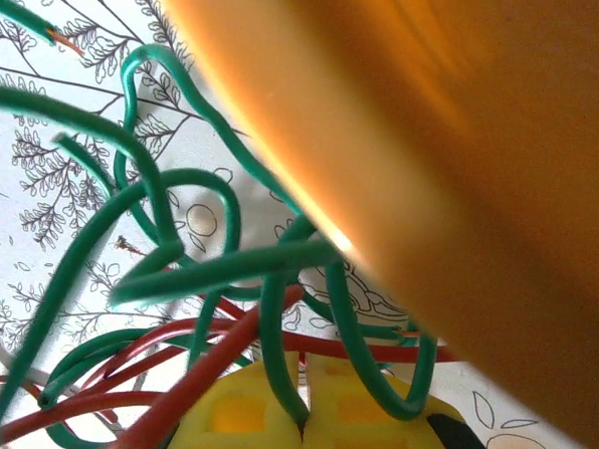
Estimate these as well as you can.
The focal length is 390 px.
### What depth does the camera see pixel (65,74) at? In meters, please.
Around 0.100 meters

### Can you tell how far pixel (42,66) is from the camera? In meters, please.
Around 0.102 meters

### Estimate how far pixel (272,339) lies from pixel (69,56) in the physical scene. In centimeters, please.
Around 8.8 centimeters

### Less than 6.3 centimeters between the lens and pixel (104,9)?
No

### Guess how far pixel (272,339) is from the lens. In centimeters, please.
Around 6.5 centimeters

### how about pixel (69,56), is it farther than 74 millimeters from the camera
Yes

